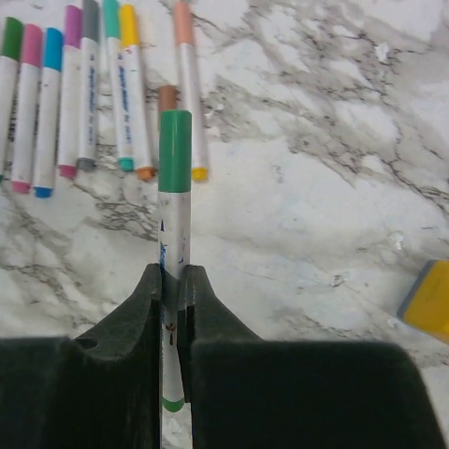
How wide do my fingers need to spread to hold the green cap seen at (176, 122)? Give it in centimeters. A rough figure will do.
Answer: 1 cm.
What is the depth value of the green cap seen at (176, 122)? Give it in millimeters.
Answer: 133 mm.
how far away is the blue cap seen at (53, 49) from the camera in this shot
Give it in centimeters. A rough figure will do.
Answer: 26 cm.
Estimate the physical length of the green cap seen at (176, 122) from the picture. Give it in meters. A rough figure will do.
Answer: 0.03 m.
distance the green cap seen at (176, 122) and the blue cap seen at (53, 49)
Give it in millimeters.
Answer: 184 mm.
